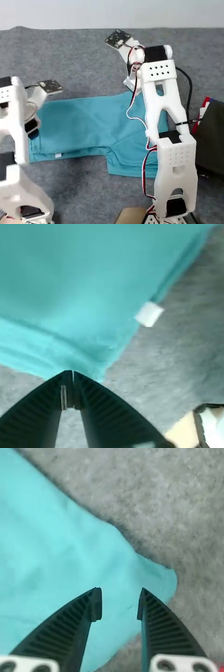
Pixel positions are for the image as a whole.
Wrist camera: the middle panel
object width the small white tag at <150, 313> - 1.4 centimeters.
sensor-to-small white tag at <150, 313> distance - 16.5 centimeters.
